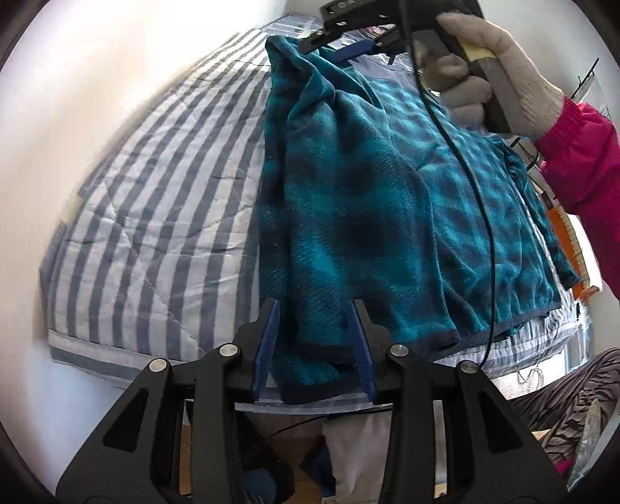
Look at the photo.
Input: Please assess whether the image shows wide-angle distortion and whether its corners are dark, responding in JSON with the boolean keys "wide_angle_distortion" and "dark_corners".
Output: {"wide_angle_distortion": true, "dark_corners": true}
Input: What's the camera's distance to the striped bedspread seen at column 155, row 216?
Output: 14.0 centimeters
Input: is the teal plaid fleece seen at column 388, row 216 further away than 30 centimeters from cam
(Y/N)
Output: N
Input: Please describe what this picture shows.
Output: A wide-angle view past black gripper jaws with blue tips shows a teal and dark plaid cloth lying on a grey-and-white striped bed covering, while a gloved hand in a bright pink sleeve holds another black device over the cloth.
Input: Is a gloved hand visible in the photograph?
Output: Yes, a gloved hand is visible.
